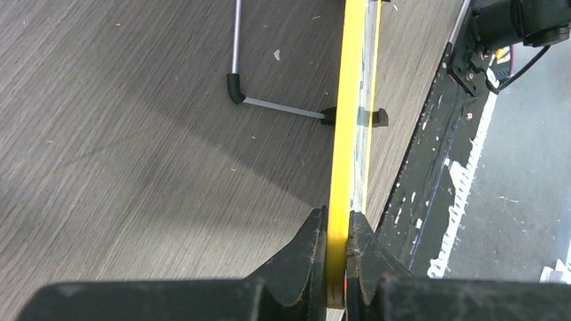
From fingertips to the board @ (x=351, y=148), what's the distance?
The gap from the gripper tips to the board @ (x=351, y=148) is around 1.7 in.
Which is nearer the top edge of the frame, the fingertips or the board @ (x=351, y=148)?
The board @ (x=351, y=148) is closer to the top edge than the fingertips.
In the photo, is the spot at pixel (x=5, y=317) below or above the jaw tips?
The spot at pixel (x=5, y=317) appears below the jaw tips in the photo.
